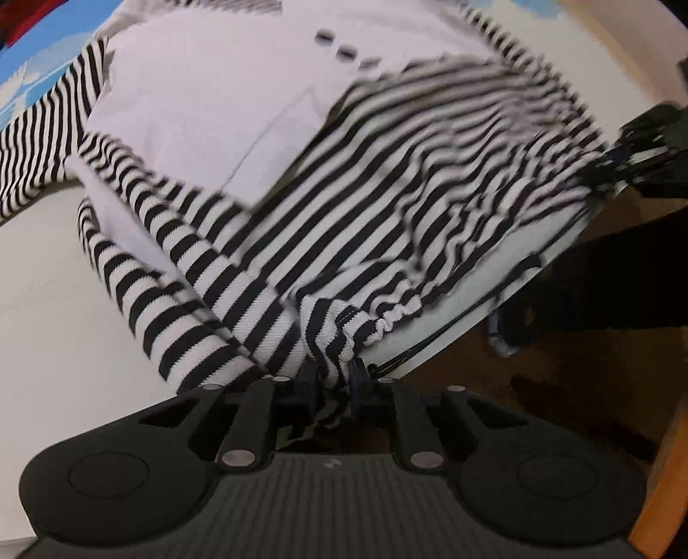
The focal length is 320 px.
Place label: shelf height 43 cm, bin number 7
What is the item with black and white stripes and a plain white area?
It looks like a piece of clothing, probably a top.
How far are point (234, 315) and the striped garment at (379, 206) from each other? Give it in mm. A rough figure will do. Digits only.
116
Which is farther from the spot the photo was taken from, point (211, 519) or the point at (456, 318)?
point at (456, 318)
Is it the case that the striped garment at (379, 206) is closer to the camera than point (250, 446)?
No.
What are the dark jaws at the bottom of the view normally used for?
They are used for gripping and holding things.
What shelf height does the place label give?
43 cm
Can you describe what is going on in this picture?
A gripper at the bottom of the view is pinching some striped fabric that lies on a pale surface. Another dark gripper is at the right edge, also close to the fabric. Parts of something blue and something red show in the upper left corner.
